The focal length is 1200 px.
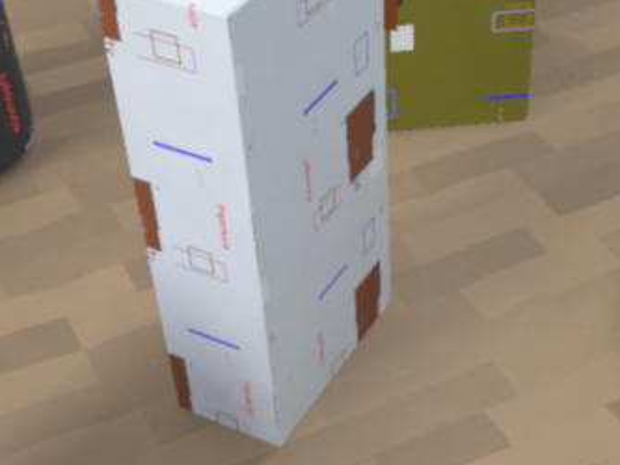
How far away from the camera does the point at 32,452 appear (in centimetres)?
42.1

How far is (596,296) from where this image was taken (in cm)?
46.3

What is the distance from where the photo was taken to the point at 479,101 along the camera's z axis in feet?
1.803

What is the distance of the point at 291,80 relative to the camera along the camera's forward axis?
0.347 meters

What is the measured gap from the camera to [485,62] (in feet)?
1.760

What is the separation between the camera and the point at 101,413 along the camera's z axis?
433 mm

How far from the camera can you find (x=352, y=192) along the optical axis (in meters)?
0.407

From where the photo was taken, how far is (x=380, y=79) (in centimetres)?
40.0

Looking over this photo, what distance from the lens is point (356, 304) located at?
0.438 metres
